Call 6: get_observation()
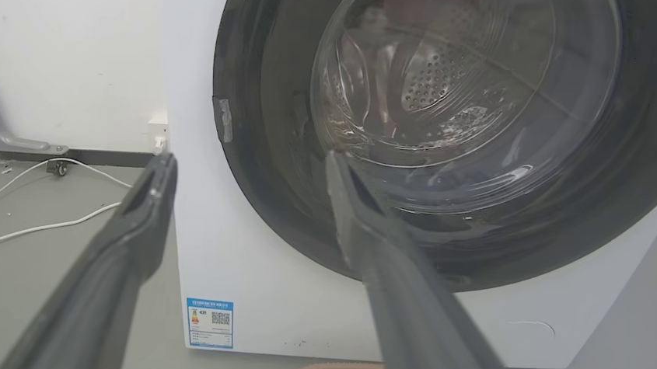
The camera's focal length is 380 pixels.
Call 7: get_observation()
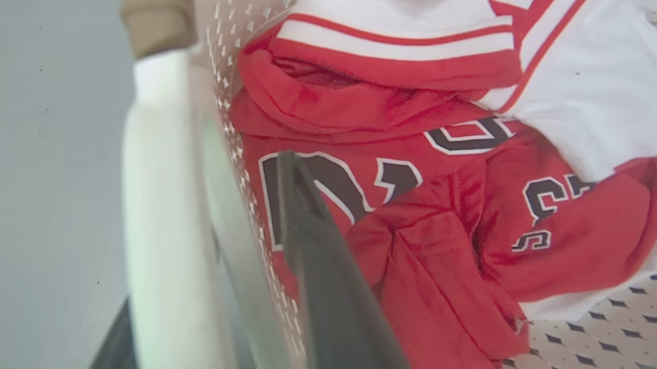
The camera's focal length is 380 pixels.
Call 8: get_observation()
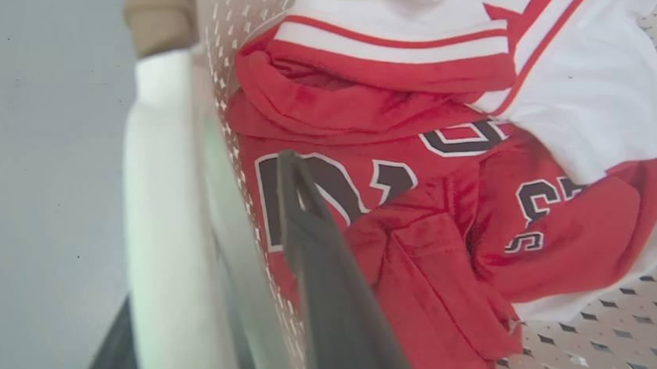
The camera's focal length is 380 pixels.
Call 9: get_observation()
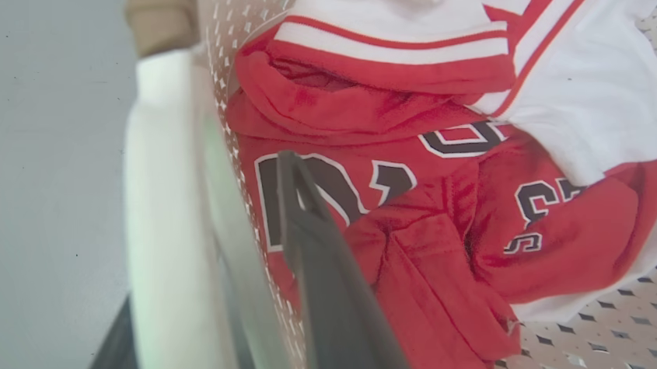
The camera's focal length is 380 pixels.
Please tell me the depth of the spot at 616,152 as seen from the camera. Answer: 9.9 inches.
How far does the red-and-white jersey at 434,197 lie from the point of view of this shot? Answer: 9.3 inches.
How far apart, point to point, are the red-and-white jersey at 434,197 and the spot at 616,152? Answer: 4.5 inches.
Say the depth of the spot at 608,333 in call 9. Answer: 9.1 inches.
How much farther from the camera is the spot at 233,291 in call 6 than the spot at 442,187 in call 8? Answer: 13.1 inches.
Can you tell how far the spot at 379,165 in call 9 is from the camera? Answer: 8.9 inches.
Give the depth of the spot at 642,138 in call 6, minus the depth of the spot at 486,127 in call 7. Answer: 8.2 inches.
